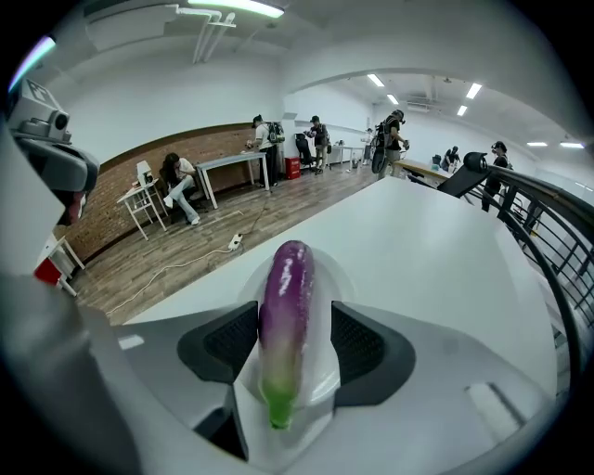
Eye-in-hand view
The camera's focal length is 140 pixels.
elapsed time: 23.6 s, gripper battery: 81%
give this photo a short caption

gripper around a purple eggplant

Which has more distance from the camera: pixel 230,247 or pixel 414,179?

pixel 230,247

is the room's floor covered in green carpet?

no, the floor looks like brownish-grey wood planks.

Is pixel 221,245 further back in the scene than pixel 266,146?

no

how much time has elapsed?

23.6 seconds have elapsed.

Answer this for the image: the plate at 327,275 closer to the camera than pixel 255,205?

yes

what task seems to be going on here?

it looks like the gripper is picking up an eggplant or putting it down on a white plate.

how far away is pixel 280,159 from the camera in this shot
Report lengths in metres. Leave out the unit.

3.31

